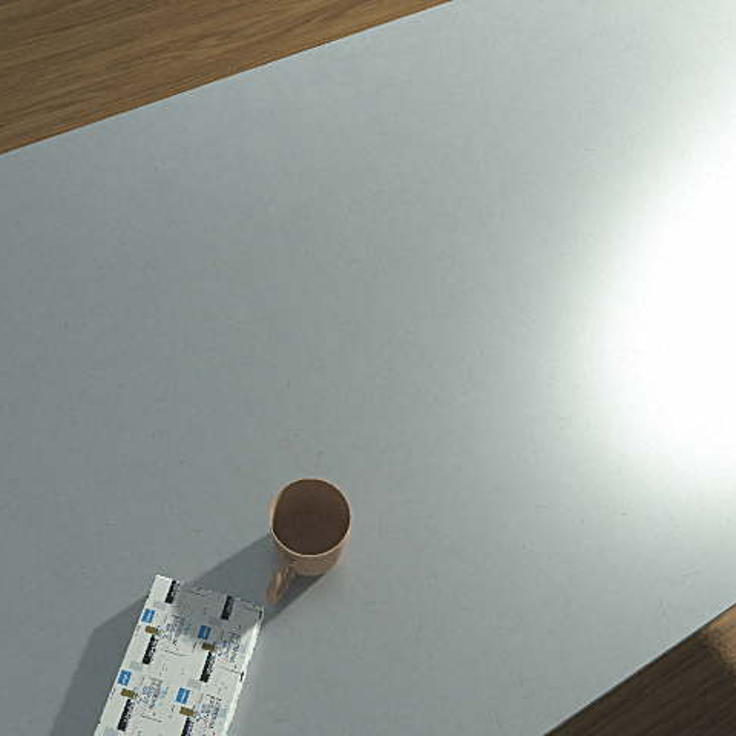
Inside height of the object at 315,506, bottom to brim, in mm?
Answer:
76 mm
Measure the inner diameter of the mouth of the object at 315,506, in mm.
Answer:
73 mm
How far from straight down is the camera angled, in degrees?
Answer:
32 degrees
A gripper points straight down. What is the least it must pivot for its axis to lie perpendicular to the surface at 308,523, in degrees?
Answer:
0 degrees
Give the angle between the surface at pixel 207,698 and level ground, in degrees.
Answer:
0 degrees
